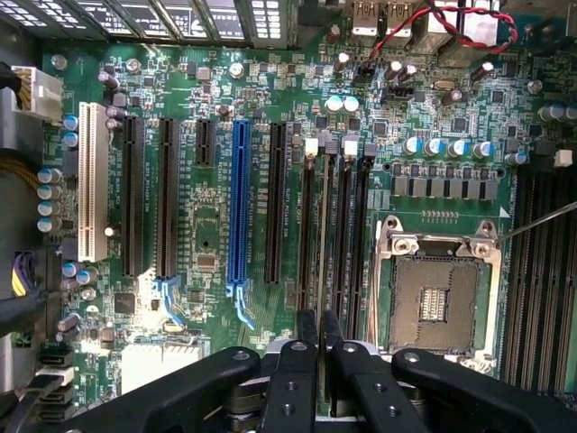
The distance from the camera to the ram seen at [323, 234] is 20.1 centimetres.
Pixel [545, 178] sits 20.1 centimetres from the camera.
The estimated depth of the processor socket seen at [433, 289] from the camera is 20.7 centimetres.
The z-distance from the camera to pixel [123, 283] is 20.6 centimetres.
